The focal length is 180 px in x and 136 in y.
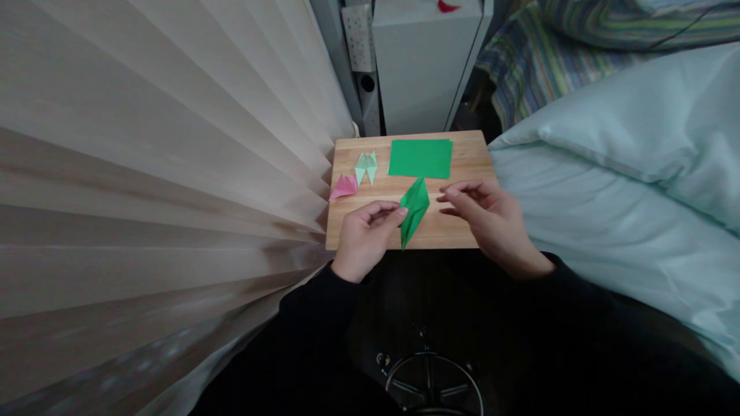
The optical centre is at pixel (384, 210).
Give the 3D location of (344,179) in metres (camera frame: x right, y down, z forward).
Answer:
(-0.092, -0.095, 0.422)

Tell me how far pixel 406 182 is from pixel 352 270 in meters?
0.321

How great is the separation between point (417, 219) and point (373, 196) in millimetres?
224

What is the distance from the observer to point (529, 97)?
520mm

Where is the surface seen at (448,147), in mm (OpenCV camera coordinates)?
(164, -214, 468)

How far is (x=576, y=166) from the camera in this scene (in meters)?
0.341

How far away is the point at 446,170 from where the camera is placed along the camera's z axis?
448mm

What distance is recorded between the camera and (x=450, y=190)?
0.213 m

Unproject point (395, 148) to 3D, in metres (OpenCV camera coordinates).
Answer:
(0.031, -0.220, 0.492)

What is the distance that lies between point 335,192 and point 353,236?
271 mm

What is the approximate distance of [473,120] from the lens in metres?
1.099

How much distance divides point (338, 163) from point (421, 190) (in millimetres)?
343

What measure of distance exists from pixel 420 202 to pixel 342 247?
0.117m

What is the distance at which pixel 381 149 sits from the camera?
0.505m

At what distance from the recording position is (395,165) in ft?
1.537

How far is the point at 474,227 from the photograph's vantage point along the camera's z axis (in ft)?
0.652

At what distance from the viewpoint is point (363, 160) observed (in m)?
0.470

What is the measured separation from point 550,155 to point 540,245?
0.800 feet
